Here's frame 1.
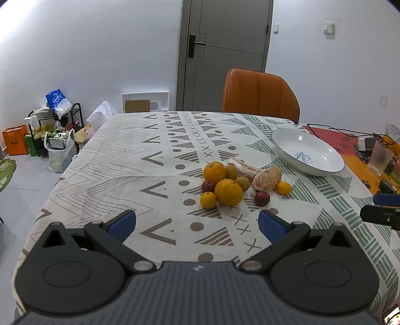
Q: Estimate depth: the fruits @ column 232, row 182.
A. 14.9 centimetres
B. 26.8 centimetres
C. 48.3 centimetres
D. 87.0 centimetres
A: B
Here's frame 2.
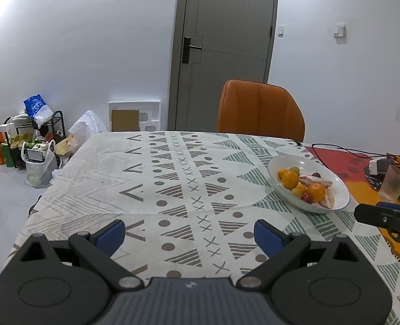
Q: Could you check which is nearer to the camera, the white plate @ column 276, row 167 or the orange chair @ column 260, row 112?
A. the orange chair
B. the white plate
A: B
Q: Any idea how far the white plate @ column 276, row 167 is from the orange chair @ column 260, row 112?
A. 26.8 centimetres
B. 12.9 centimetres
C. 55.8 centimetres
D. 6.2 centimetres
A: C
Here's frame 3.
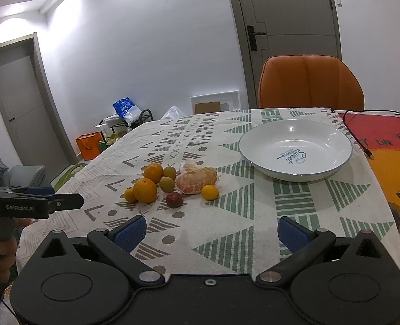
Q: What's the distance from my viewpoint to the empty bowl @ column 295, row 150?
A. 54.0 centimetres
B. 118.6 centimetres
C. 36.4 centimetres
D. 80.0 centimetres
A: C
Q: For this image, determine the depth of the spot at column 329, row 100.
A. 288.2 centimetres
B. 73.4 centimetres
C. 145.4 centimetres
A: B
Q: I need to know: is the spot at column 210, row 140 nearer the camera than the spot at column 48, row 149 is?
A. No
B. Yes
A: B
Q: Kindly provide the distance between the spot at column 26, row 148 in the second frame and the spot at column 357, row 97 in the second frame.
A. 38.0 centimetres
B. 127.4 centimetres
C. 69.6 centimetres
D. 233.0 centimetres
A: D
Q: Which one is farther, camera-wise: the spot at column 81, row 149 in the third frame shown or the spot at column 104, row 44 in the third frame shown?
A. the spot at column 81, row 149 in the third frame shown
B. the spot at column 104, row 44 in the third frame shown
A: A
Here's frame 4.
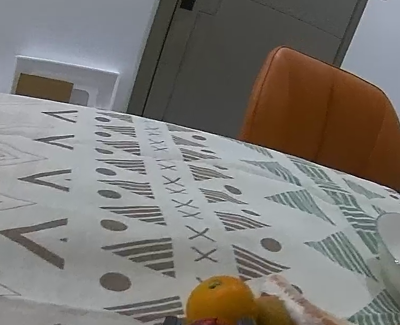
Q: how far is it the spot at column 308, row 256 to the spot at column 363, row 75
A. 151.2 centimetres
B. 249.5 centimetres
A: A
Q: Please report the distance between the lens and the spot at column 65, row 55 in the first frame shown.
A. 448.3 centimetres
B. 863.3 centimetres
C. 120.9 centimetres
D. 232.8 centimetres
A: C
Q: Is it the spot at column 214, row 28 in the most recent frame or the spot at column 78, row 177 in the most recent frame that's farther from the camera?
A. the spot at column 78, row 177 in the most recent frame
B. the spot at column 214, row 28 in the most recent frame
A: B
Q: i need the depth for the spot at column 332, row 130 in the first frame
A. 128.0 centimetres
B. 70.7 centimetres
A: B
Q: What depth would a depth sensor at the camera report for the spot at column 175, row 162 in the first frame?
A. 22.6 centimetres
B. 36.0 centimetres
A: B
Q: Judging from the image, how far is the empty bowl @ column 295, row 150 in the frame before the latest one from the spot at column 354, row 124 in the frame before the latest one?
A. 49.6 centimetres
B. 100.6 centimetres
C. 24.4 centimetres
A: C
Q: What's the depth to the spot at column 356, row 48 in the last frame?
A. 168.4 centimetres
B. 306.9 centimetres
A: A
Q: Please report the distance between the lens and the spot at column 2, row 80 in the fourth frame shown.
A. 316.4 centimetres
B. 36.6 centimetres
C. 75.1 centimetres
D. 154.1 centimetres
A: D
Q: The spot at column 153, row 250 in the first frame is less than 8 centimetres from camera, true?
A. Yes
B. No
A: B
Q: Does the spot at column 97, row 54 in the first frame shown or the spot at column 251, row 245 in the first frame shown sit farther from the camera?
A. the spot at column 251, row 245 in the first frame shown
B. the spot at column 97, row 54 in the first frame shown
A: B
